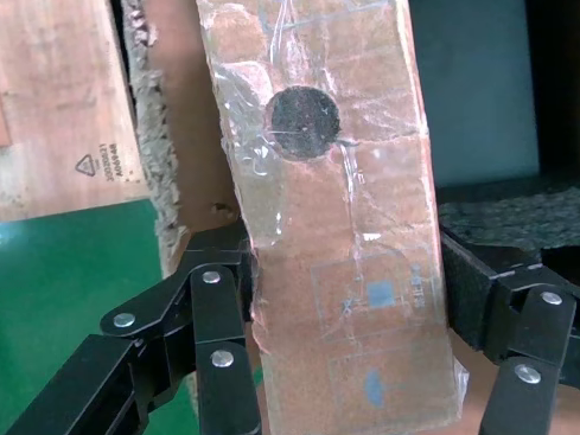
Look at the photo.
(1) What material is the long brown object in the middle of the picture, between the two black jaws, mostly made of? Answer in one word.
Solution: Cardboard
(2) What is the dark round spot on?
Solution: The dark round spot is on the upper part of the taped brown item.
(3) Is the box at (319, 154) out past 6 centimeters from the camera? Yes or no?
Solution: Yes.
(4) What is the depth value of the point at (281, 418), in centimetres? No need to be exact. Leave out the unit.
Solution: 15
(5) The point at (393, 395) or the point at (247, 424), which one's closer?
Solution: point at (247, 424)
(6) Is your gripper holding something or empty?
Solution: Your gripper is closed around a brown item wrapped in clear tape.
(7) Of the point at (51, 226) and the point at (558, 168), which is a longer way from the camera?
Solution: point at (51, 226)
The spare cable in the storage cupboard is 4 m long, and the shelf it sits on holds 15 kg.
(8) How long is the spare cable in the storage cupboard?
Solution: 4 m long
